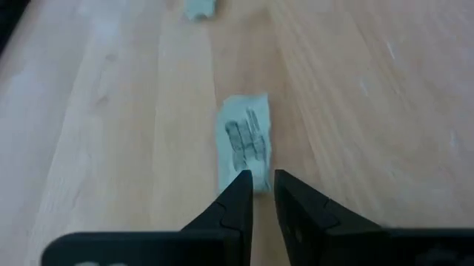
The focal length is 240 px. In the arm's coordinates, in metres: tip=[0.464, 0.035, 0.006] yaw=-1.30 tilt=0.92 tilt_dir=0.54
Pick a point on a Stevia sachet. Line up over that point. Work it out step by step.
Stevia sachet: pixel (246, 146)
Going straight down, the gripper lands at: (266, 184)
Gap right in the image ≈ -0.009 m
Gap up in the image ≈ 0.022 m
Image right, in the arm's axes = (cos(yaw), sin(yaw)) = (cos(-1.30), sin(-1.30)) = (0.267, -0.964)
Image up, in the arm's axes = (-sin(yaw), cos(yaw)) = (0.964, 0.267)
Move = gap right · image right + gap up · image up = -0.009 · (0.267, -0.964) + 0.022 · (0.964, 0.267) = (0.019, 0.015) m
New position = tip + move = (0.464, 0.035) + (0.019, 0.015) = (0.483, 0.050) m
Distance to move = √(0.019² + 0.015²) = 0.024 m
Lined up before the move (within 0.02 m)? 0.024 ≥ 0.02, so no
